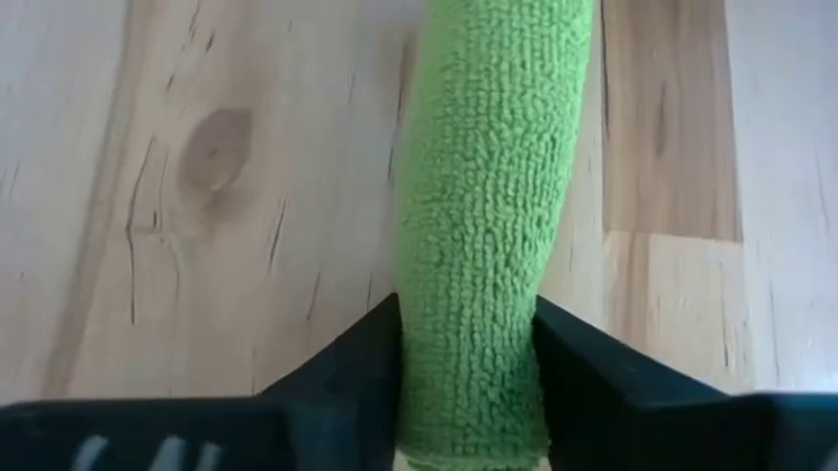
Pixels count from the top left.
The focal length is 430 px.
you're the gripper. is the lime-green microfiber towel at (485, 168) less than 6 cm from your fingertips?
Yep
